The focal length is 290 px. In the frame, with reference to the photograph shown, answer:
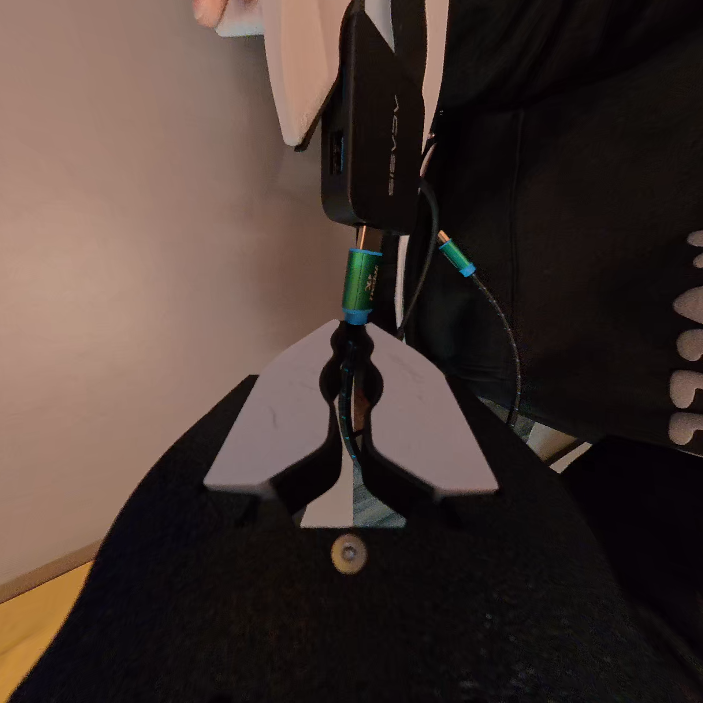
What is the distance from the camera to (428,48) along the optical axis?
0.13 metres

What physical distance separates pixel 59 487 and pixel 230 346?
180 mm

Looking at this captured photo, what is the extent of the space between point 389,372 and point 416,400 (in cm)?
1.4

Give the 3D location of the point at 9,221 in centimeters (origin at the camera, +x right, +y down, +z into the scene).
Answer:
(-20.0, -7.6, 17.3)

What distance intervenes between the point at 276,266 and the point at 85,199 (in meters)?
0.13

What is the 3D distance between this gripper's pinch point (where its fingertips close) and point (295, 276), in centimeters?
14.9

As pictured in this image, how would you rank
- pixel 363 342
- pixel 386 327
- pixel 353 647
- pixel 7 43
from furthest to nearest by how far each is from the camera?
pixel 386 327, pixel 7 43, pixel 363 342, pixel 353 647

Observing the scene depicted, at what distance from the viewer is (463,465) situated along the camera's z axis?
0.07 meters

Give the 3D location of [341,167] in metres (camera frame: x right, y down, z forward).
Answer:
(-0.004, -0.064, 0.104)

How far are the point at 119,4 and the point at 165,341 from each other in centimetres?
19.9

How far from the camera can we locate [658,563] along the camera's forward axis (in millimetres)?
215

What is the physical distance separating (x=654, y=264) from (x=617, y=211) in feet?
0.17

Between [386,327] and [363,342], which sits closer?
[363,342]

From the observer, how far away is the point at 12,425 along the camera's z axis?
214mm

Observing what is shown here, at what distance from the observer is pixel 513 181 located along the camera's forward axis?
10.39 inches

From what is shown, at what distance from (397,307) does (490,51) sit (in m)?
0.25

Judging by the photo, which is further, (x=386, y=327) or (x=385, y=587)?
(x=386, y=327)

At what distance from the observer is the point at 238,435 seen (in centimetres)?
7.4

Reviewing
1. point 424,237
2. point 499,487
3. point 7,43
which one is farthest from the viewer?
point 424,237

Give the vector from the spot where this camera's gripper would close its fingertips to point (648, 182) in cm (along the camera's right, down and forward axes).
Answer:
(21.7, -11.3, 7.2)

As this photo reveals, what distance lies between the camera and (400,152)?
124mm

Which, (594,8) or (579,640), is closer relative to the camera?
(579,640)

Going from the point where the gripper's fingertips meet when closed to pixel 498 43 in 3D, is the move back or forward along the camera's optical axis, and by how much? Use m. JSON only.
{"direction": "forward", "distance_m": 0.083}

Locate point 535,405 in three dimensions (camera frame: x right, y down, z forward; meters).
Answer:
(0.201, 0.059, 0.323)

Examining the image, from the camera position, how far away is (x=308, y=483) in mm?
69

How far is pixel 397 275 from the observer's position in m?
0.38

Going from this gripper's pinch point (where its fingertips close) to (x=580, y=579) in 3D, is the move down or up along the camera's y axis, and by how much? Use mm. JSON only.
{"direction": "down", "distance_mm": 49}
